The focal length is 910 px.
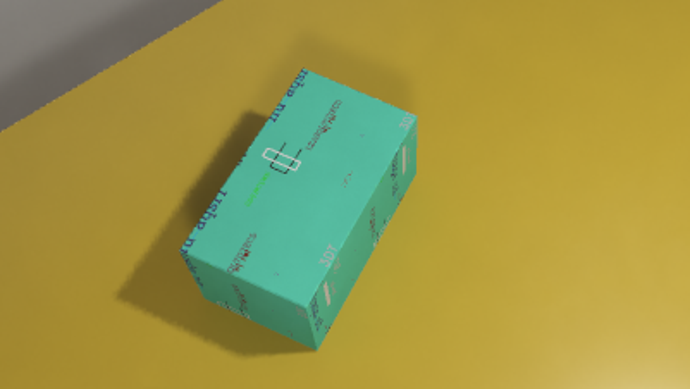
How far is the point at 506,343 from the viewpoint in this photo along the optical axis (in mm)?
510

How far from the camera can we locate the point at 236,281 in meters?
0.474

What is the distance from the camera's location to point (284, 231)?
47.6cm

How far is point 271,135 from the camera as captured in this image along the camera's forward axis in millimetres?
504

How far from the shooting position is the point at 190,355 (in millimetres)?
520

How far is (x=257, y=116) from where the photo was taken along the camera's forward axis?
0.591 m

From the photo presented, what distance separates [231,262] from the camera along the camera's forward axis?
47.0cm

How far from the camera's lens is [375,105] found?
509mm
